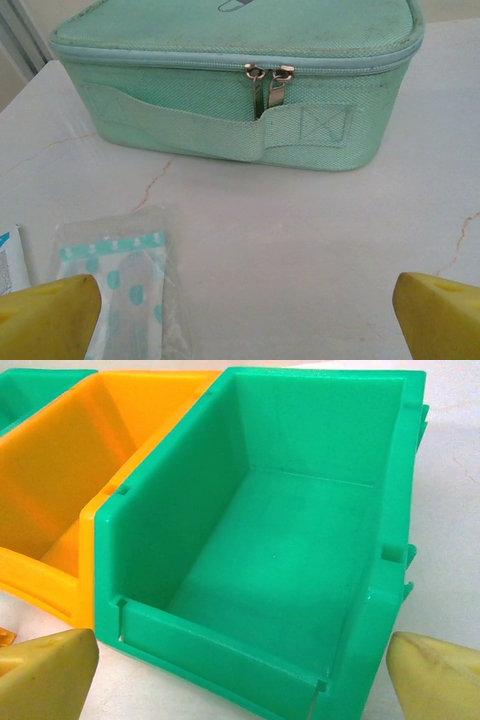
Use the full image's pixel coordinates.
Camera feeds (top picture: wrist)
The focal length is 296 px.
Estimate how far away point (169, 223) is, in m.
0.199
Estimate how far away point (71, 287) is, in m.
0.082
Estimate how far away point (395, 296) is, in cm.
9.4
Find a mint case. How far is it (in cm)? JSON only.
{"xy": [233, 90], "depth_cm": 17.7}
